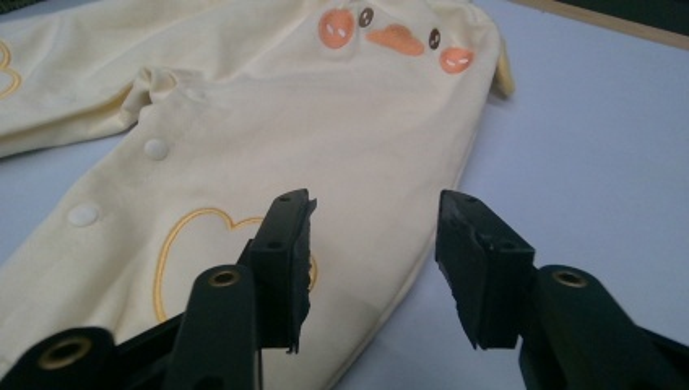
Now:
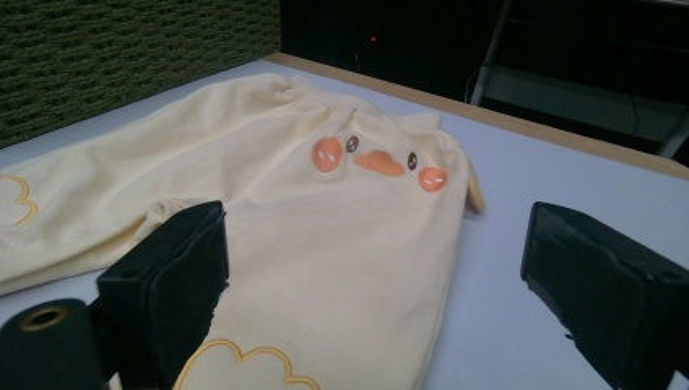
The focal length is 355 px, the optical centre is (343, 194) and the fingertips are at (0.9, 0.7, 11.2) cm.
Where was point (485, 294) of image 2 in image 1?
[502, 177]
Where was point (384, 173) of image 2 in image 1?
[401, 51]
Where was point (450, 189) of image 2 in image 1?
[476, 70]
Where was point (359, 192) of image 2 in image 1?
[372, 71]
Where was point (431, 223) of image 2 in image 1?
[450, 105]
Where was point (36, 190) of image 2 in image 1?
[18, 59]
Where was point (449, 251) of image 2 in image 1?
[467, 131]
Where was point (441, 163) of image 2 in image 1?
[467, 42]
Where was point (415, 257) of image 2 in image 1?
[428, 139]
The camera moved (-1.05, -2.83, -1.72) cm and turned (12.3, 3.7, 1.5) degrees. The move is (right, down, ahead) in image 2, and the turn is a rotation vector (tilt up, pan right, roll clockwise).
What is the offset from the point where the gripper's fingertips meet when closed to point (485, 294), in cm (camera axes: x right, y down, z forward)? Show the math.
Match in image 1: (502, 177)
Lens distortion: small
Without the rotation = (502, 177) rotated by (-12.3, -3.7, -1.5) degrees = (477, 249)
Parallax in y = 249 - 294 = -45 px
Pixels from centre = 249 - 194 = 55 px
Depth = (focal length · move down - pixels from centre · move ahead) / parallax = (355 · (-2.83) - 55 · (-1.72)) / (-45) = (-1004.65 - (-94.6)) / (-45) = -910.05 / (-45) = 20.2 cm
Right of the camera = (x - centre x) · depth / focal length = (485 - 343) · 20.2 / 355 = 8.1 cm
Down from the camera = (y - centre y) · depth / focal length = (294 - 194) · 20.2 / 355 = 5.7 cm
Offset = (right, down, depth) - fingertips = (8.1, 5.7, 20.2) - (0.9, 0.7, 11.2) = (7.2, 5.0, 9.0) cm
Is that point where the fingertips would close? no
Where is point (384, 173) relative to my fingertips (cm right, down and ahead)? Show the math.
Match in image 1: (401, 51)
Lens distortion: small
Without the rotation = (401, 51) rotated by (-12.3, -3.7, -1.5) degrees = (372, 133)
Parallax in y = 133 - 173 = -40 px
Pixels from centre = 133 - 194 = -61 px
Depth = (focal length · move down - pixels from centre · move ahead) / parallax = (355 · (-2.83) - (-61) · (-1.72)) / (-40) = (-1004.65 - 104.92) / (-40) = -1109.57 / (-40) = 27.7 cm
Right of the camera = (x - centre x) · depth / focal length = (384 - 343) · 27.7 / 355 = 3.2 cm
Down from the camera = (y - centre y) · depth / focal length = (173 - 194) · 27.7 / 355 = -1.6 cm
Offset = (right, down, depth) - fingertips = (3.2, -1.6, 27.7) - (0.9, 0.7, 11.2) = (2.3, -2.3, 16.5) cm
Is that point where the fingertips would close? no
